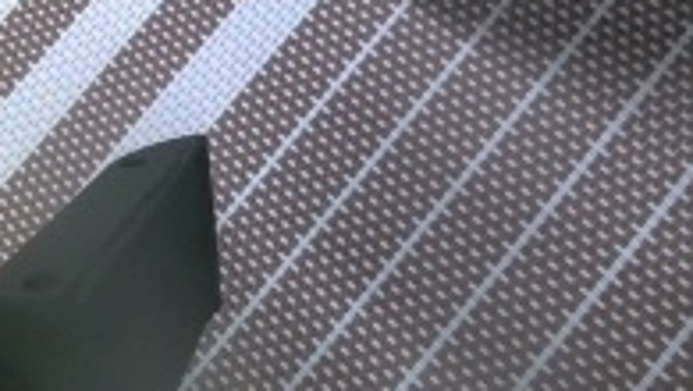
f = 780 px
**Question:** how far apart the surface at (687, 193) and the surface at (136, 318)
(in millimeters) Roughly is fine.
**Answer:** 77

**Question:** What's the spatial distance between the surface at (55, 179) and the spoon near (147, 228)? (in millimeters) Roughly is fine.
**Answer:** no spoon in view

